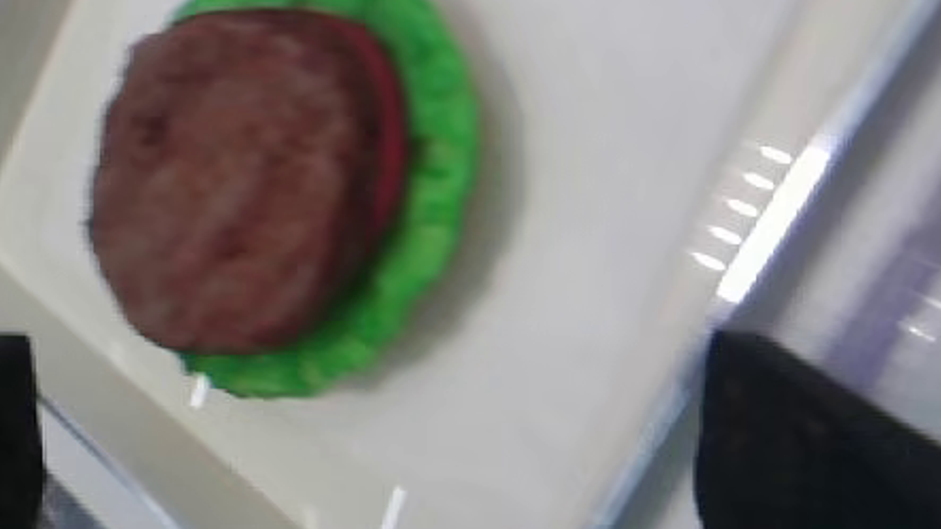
<question>How deep is the patty at pixel (234, 188) relative to the fingertips, in the gripper's pointing direction (centimeters)?</question>
<answer>13.4 centimeters along the approach axis.</answer>
<question>Left of the end effector or right of it, where's the patty at pixel (234, 188)?</question>
<answer>Looks like left.</answer>
